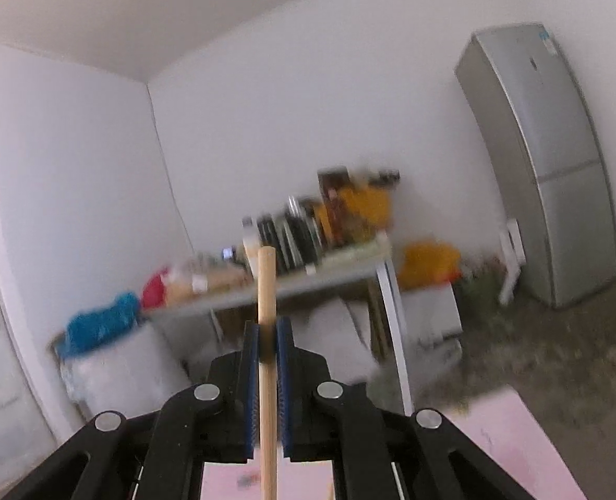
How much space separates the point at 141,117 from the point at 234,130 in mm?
926

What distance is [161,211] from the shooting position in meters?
2.407

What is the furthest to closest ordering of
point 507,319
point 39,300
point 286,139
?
1. point 286,139
2. point 507,319
3. point 39,300

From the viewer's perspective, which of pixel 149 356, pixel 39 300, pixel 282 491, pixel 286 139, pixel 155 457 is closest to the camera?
pixel 155 457

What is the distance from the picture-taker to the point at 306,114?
2217 mm

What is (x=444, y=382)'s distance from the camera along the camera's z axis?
1.311 metres

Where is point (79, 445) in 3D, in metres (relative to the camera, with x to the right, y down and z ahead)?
(-0.050, 0.045, 0.049)

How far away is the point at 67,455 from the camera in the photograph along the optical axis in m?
0.044

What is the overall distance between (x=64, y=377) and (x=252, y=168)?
1.915 m

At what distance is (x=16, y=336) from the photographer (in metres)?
1.141

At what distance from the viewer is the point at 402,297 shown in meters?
1.771

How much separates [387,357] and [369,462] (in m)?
1.683

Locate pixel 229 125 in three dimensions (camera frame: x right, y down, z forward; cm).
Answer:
(-61.0, -100.0, 238.6)

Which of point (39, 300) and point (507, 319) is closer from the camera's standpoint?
point (39, 300)

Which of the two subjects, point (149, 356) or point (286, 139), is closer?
point (149, 356)

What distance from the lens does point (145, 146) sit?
239.6cm

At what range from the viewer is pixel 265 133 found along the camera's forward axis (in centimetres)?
231.3

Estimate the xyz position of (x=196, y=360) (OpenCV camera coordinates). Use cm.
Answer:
(-52.4, 53.4, 141.8)

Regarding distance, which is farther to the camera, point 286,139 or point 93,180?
point 286,139

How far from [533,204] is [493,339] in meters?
0.780

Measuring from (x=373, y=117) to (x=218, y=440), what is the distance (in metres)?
2.308

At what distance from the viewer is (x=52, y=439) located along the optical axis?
46.26 inches

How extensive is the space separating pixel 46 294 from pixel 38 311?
0.106 m
